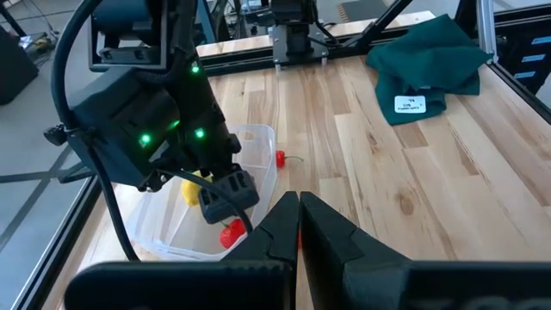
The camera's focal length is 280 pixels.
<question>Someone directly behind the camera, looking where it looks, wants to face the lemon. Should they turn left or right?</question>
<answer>Left</answer>
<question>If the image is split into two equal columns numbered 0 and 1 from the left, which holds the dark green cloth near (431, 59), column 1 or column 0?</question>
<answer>Column 1</answer>
